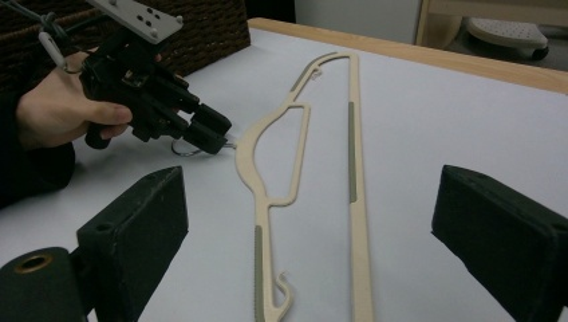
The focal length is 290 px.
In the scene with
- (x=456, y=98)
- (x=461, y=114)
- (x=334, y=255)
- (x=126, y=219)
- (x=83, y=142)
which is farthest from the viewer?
(x=83, y=142)

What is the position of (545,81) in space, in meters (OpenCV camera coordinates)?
(0.321, -0.097, 0.354)

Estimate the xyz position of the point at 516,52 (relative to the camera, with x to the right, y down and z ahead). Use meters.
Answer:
(1.223, -0.565, 1.517)

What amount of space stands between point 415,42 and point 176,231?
1572mm

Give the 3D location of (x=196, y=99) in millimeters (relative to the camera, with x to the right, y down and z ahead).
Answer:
(-91, -63, 304)

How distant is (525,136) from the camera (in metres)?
0.265

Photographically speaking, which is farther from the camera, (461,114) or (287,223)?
(461,114)

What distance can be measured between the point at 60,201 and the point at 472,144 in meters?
0.399

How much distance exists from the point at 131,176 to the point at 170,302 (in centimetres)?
15.3

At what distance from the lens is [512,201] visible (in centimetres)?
7.2

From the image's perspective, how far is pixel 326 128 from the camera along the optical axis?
1.029 feet

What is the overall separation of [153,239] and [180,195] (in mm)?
19

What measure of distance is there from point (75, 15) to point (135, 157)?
0.177 meters

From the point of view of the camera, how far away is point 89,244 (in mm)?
60

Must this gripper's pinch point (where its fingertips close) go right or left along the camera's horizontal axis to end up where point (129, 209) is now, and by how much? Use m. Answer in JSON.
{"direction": "left", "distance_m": 0.046}

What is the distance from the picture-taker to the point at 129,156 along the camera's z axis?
326 mm

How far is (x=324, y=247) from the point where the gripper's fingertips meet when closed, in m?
0.116

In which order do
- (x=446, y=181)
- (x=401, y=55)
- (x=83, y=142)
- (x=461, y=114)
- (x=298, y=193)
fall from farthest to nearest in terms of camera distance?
(x=401, y=55)
(x=83, y=142)
(x=461, y=114)
(x=298, y=193)
(x=446, y=181)

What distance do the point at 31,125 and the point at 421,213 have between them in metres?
0.346

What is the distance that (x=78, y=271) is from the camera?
61 millimetres

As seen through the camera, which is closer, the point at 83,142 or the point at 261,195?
the point at 261,195

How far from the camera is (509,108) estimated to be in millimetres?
297

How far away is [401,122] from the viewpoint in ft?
0.996

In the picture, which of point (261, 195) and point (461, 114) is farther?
point (461, 114)

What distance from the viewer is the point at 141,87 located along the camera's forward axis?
10.50 inches

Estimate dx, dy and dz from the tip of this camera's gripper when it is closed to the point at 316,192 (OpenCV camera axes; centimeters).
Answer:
(2.0, 2.1, 13.8)

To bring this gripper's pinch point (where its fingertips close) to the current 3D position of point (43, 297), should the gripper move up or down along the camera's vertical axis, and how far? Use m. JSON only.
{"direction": "down", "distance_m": 0.017}
